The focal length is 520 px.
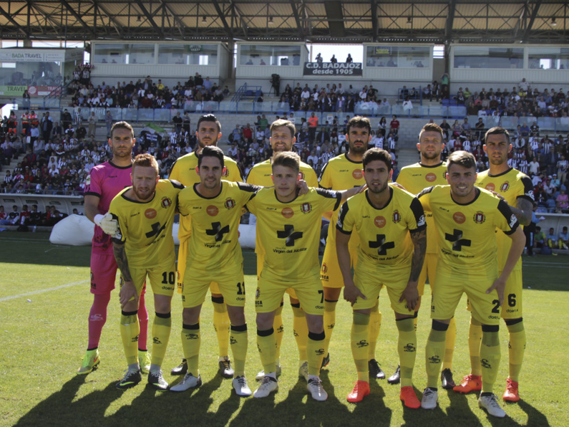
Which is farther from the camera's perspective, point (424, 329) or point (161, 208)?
point (424, 329)

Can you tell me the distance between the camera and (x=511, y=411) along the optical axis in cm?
453

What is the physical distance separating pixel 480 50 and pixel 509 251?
31766 mm

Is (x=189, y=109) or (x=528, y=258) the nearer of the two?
(x=528, y=258)

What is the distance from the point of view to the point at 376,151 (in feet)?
15.7

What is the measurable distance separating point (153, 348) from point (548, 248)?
1765 centimetres

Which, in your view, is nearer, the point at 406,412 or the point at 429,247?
the point at 406,412

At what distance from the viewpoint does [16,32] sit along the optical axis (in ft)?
129

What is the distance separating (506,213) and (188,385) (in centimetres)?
341

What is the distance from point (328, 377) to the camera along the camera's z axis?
212 inches

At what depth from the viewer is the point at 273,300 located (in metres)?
5.05

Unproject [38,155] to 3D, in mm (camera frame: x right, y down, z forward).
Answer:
(-12865, -3017, 27649)

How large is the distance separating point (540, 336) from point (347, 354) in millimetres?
2889

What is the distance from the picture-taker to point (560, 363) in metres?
5.72

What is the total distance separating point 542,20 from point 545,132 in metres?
11.8

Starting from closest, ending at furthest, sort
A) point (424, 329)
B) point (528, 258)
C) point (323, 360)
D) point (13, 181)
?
point (323, 360)
point (424, 329)
point (528, 258)
point (13, 181)

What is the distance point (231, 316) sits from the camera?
5.07 meters

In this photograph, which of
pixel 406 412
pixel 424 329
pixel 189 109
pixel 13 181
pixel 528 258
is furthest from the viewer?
pixel 189 109

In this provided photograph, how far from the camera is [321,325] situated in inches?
197

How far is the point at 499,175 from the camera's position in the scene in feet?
18.2

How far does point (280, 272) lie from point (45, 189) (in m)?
22.1

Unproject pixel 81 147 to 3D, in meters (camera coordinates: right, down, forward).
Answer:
(-10.82, -3.54, 28.16)

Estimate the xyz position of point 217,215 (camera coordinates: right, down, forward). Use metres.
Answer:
(-0.66, 0.02, 5.14)
